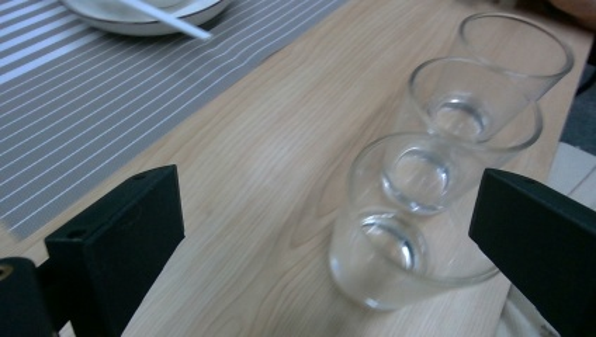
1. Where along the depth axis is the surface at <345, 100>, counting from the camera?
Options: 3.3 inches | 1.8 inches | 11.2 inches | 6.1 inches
11.2 inches
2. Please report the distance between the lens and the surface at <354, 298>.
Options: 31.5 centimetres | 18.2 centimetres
18.2 centimetres
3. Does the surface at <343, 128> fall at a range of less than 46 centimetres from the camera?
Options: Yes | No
Yes
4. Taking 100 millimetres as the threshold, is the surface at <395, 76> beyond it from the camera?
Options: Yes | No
Yes
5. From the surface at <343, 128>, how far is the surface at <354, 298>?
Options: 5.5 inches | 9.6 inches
5.5 inches
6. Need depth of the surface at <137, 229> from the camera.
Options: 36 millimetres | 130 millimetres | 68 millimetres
68 millimetres
